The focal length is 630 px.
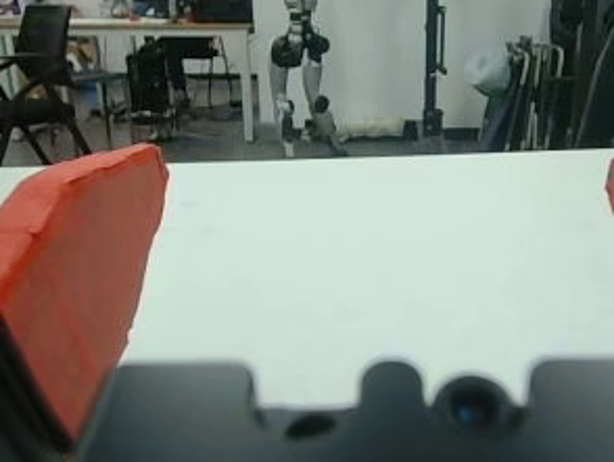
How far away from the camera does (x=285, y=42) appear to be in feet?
9.861

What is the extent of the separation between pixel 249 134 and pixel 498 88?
1502mm

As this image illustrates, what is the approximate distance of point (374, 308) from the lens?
1.214 ft

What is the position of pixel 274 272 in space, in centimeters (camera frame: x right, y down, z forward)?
(-2.1, 2.8, 42.4)

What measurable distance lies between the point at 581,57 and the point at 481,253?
2845 millimetres

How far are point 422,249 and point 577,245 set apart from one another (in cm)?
11.3

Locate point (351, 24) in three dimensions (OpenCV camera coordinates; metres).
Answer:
(0.255, -1.168, 3.534)

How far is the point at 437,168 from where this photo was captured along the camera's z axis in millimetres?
665

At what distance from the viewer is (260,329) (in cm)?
35.5

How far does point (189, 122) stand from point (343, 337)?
157.24 inches

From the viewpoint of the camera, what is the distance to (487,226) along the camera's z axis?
1.605 feet

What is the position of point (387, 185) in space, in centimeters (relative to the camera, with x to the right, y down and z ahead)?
(7.8, -4.5, 60.6)

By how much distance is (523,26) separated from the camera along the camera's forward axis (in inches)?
135.35

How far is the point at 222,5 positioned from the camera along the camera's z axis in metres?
3.615

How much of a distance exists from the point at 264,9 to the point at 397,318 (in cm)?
342.5

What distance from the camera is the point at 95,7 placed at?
432.6 cm

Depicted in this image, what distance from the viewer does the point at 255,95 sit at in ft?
12.048

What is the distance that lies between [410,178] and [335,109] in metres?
3.183
